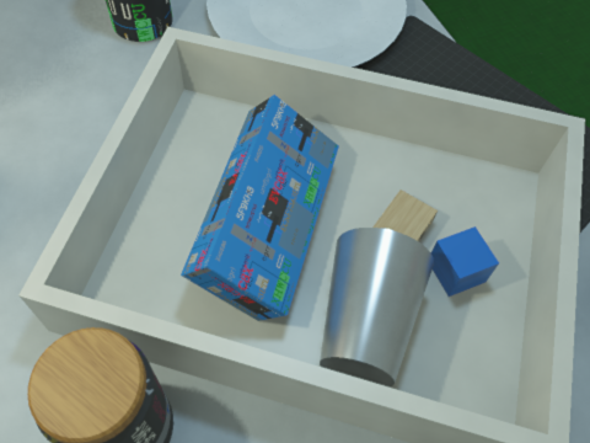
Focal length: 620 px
[request] Report the point-to-point distance between the box located at <263, 212> and the cube located at <462, 261>. Reply in plain English.
[reply] The distance of the box located at <263, 212> from the cube located at <462, 261> is about 17.1 cm.
[request] Give the depth of the plate located at <309, 0> relative to the camera. Reply in plain English.
[reply] The estimated depth of the plate located at <309, 0> from the camera is 73.7 cm.
[request] camera to the box located at <263, 212> distance pls
Reply in plain English.
[reply] The z-distance from the camera to the box located at <263, 212> is 51.4 cm.
[request] Give me the depth of the spot at <523, 159>. Reply in plain English.
[reply] The estimated depth of the spot at <523, 159> from the camera is 61.2 cm.
[request] Depth of the cube located at <462, 261> from the viewer? Reply in plain English.
[reply] The cube located at <462, 261> sits 52.8 cm from the camera.
[request] Less than 98 cm from the camera: is that where the spot at <214, 250> is? Return a boolean.
[reply] True
[request] Need to know if the spot at <429, 31> is further from the camera than the spot at <448, 254>. Return a boolean.
[reply] True
[request] closest to cam between the spot at <278, 27> and the spot at <328, 142>? Reply in plain English.
[reply] Comparing the spot at <278, 27> with the spot at <328, 142>, the nearer to the camera is the spot at <328, 142>.
